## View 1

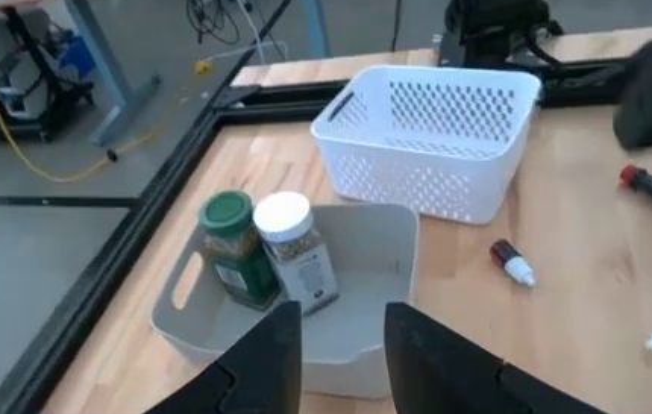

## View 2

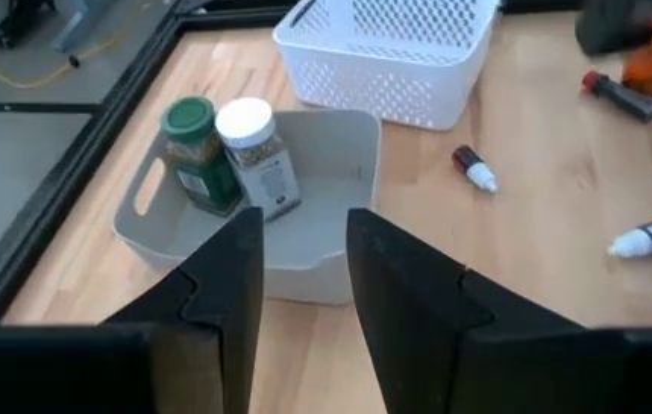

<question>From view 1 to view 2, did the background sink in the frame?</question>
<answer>no</answer>
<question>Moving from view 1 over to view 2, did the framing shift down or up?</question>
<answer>down</answer>
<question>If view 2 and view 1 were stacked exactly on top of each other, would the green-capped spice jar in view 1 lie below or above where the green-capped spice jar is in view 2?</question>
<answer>below</answer>
